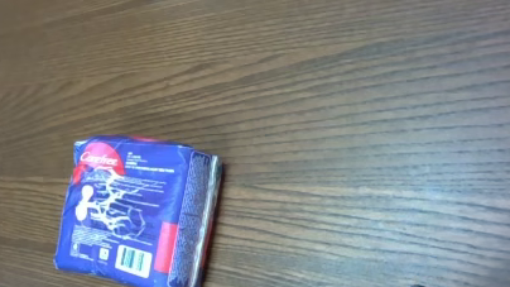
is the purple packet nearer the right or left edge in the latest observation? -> left
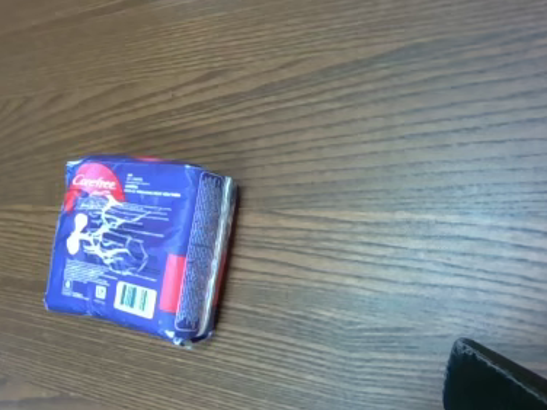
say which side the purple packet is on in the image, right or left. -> left
